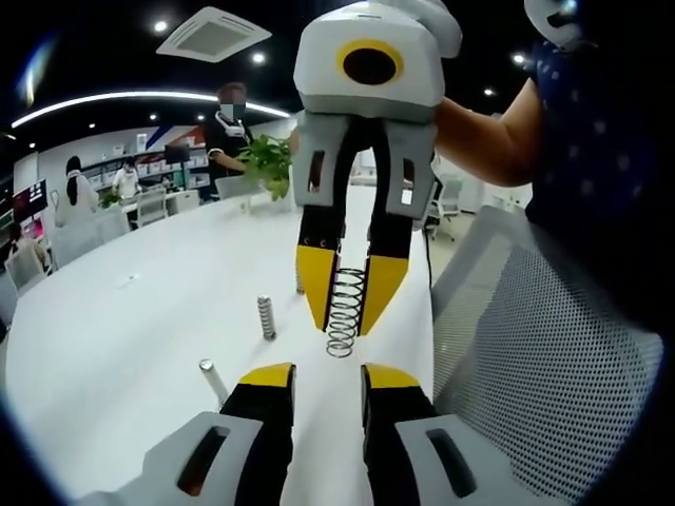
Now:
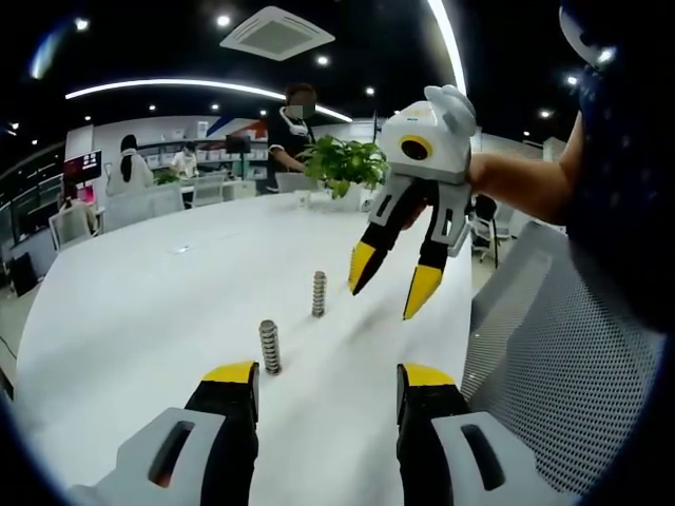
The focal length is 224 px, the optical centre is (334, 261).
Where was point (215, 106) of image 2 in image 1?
[154, 117]
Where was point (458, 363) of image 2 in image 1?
[426, 365]
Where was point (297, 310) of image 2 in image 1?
[249, 335]
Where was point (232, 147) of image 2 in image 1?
[171, 157]
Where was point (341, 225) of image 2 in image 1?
[283, 228]
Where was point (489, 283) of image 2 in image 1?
[448, 270]
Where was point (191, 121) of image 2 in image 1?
[130, 135]
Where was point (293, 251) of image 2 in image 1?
[238, 265]
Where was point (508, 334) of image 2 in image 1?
[475, 325]
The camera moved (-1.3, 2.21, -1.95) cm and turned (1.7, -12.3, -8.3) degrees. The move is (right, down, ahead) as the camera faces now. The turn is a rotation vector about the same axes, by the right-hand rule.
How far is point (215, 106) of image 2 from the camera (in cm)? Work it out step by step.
In image 1: (154, 117)
Lens distortion: too large to triangulate
Depth ≈ 331.9 cm
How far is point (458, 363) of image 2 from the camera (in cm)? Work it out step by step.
In image 1: (426, 365)
Lens distortion: too large to triangulate
Depth ≈ 19.9 cm
